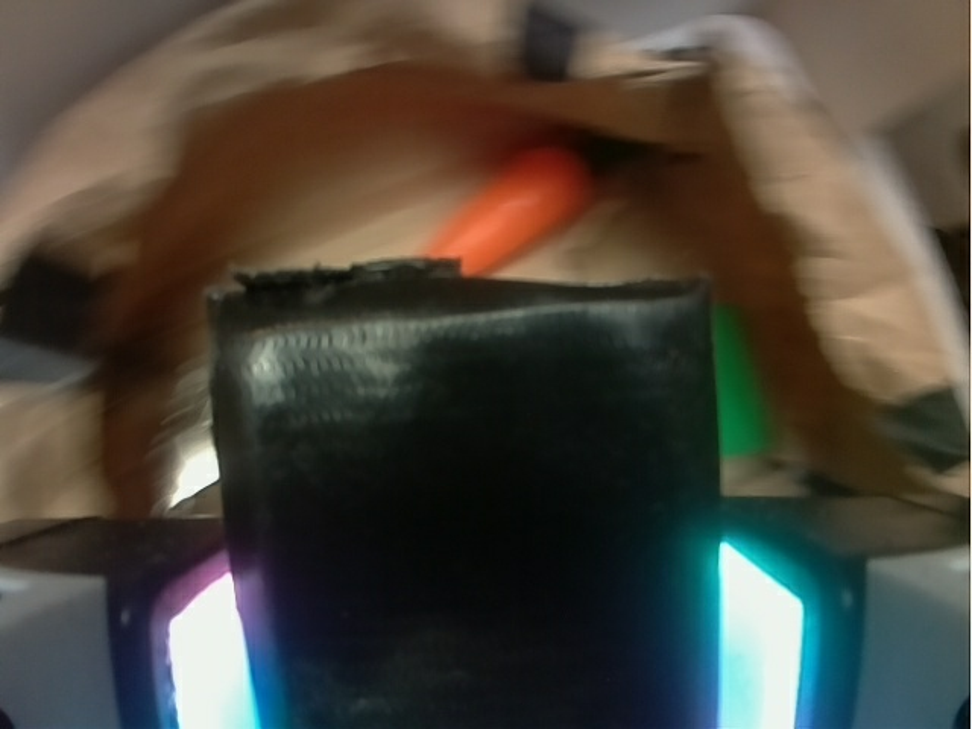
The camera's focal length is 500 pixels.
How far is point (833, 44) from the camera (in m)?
0.178
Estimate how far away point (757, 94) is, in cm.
9.7
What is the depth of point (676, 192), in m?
0.201
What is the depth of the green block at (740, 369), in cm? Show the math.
True span: about 5.7 cm
Edge pixels: (737, 316), (746, 456)
Span in pixels = sqrt((746 - 737)^2 + (456 - 316)^2) = 140 px
Distance from the camera = focal length * true span / span in pixels = 500 * 5.7 / 140 = 20.4 cm
